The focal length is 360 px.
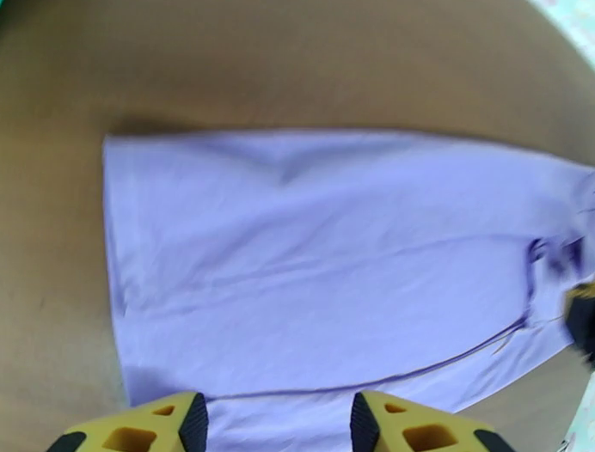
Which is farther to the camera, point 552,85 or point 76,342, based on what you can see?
point 552,85

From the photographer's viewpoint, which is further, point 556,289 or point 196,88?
point 556,289

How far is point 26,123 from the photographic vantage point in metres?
0.167

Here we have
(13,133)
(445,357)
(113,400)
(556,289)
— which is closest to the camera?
(13,133)

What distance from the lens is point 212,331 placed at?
0.217m

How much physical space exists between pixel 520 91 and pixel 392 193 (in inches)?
7.89

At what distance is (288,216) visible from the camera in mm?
226

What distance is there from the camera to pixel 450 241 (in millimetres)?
269

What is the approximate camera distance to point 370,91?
0.776 ft

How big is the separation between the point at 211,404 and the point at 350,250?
5.60 inches

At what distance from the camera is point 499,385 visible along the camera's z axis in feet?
1.040

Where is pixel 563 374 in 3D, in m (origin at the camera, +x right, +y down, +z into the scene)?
(0.399, 0.220, 0.383)

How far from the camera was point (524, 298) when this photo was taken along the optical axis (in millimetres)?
312

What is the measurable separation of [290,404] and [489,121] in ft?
0.933

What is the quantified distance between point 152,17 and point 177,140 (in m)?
0.086

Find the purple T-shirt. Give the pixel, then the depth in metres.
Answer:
[328,254], 0.236 metres

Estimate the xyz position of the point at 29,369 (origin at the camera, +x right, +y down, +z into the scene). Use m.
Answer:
(-0.182, 0.098, 0.178)

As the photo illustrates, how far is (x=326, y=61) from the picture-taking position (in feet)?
0.737
